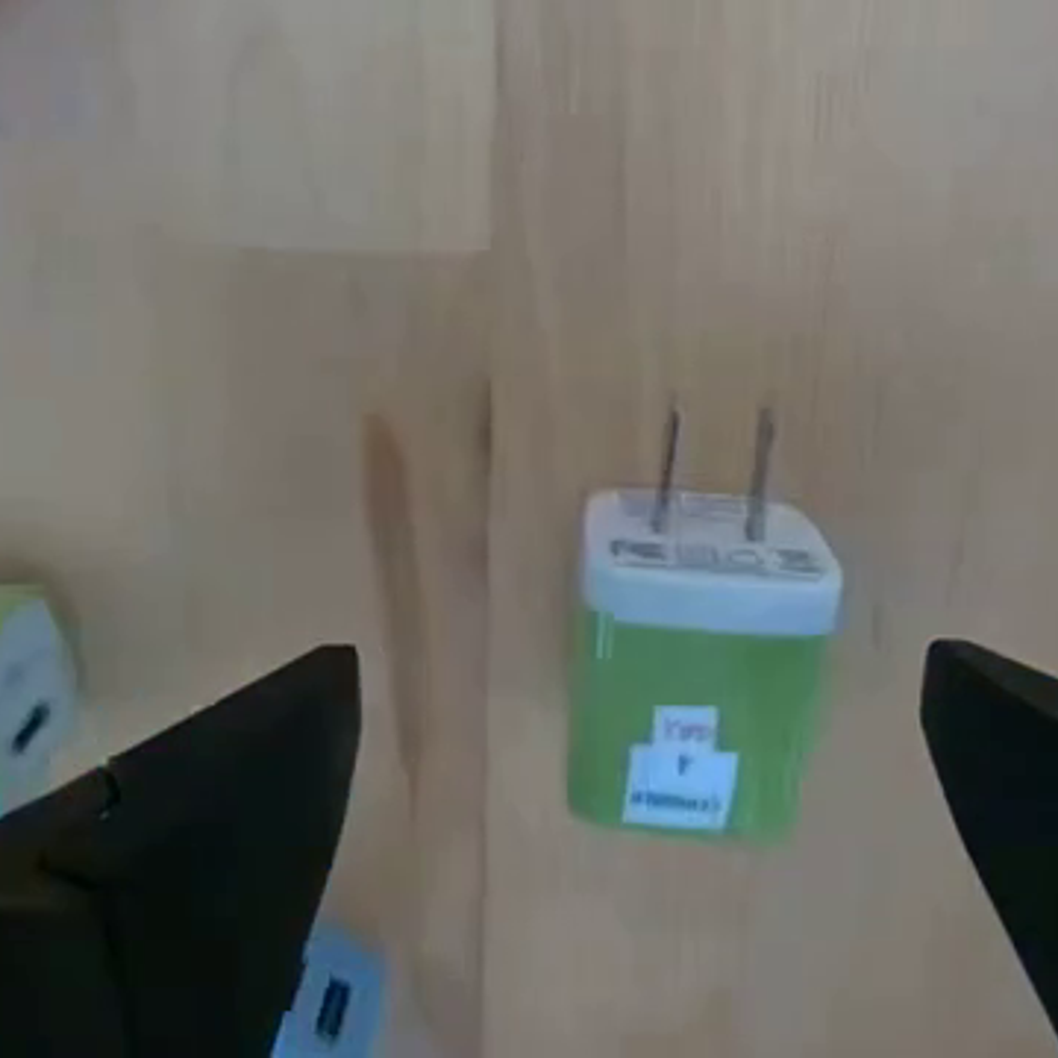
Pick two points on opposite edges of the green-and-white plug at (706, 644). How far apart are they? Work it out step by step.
Actual span ≈ 4.8 cm
Edge pixels: (694, 836), (717, 495)
Span in pixels = √((717 - 694)² + (836 - 495)²) = 342 px
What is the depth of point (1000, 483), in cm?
14.3
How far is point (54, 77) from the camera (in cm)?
12.3
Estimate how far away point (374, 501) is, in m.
0.144
